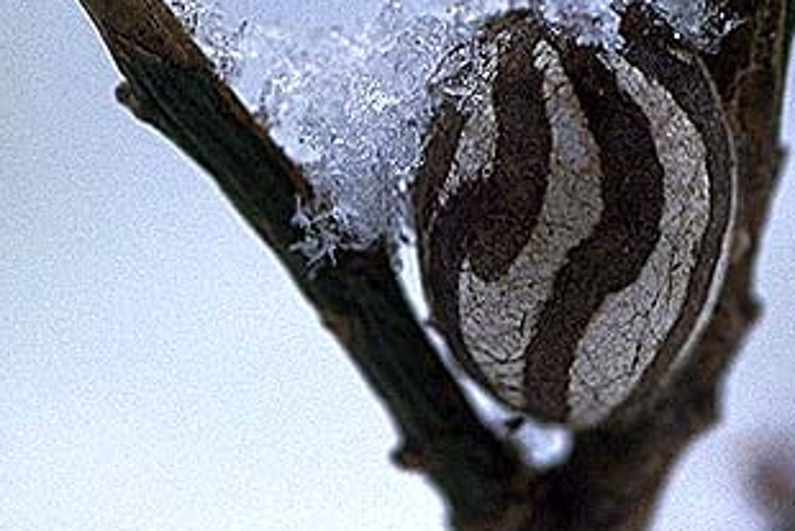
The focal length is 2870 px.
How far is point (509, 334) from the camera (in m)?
0.080
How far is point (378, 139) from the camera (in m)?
0.083
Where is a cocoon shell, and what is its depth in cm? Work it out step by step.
Position in the image: (578, 214)
Endpoints: (547, 419), (634, 8)
Size in pixels = √((634 − 547)² + (419 − 8)²) = 420 px
Actual size ≈ 1.2 cm
Distance from the camera = focal length × actual size ÷ size in pixels = 2870 × 1.2 ÷ 420 = 8.2 cm
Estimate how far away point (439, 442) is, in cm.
9.1
